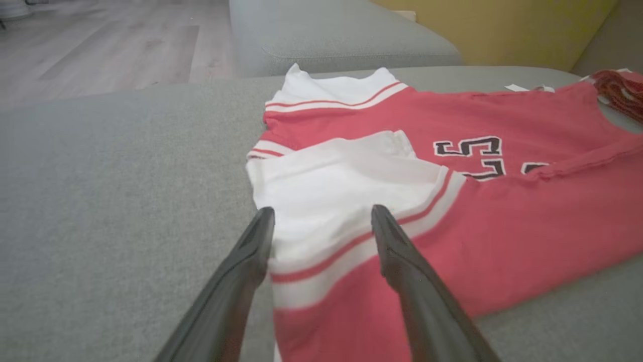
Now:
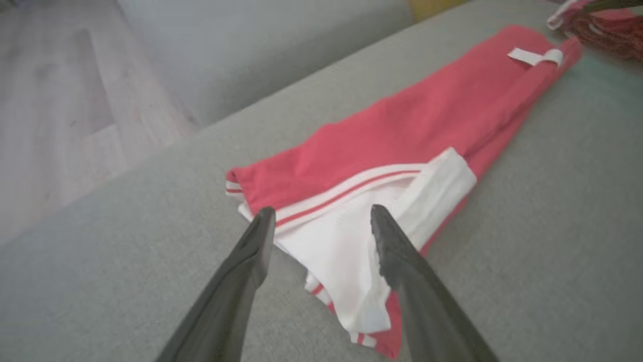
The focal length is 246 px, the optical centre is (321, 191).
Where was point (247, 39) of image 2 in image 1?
[307, 41]
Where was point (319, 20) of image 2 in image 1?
[373, 44]
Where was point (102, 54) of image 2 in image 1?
[201, 45]
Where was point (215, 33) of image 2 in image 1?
[285, 31]
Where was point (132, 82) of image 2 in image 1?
[214, 70]
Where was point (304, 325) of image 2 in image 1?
[223, 187]
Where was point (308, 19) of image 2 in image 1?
[364, 41]
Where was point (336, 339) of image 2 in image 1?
[243, 204]
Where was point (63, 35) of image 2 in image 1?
[178, 25]
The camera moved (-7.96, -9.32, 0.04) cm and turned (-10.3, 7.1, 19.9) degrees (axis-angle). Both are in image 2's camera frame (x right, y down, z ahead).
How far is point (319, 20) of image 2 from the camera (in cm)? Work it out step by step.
Same point in image 1: (373, 44)
Lens distortion: small
Corrected for the turn = (373, 44) rotated by (10.3, -7.1, -19.9) degrees = (279, -27)
Shift in y = -27 - 20 = -47 px
Pixels from centre = -27 - 191 = -218 px
Depth = (focal length * move down - pixels from centre * move ahead) / shift = (246 * (-9.32) - (-218) * 0.04) / (-47) = (-2292.72 - (-8.72)) / (-47) = -2284 / (-47) = 48.6 cm
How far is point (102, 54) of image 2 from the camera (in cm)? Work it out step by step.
Same point in image 1: (201, 45)
Lens distortion: too large to triangulate
Depth by eye: about 121.7 cm
